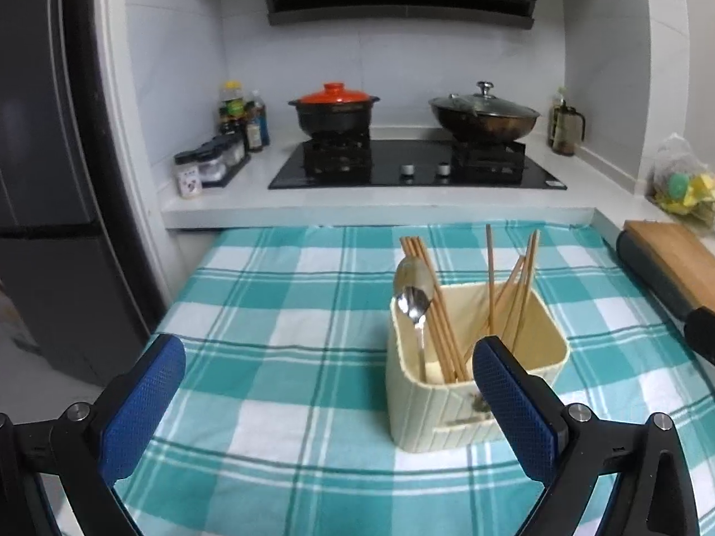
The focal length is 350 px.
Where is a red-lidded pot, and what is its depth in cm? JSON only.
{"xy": [337, 110], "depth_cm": 83.4}
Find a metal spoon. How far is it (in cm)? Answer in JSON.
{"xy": [414, 287], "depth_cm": 31.9}
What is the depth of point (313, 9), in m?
0.909
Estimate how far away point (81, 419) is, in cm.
6.1
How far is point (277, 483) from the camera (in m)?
0.279
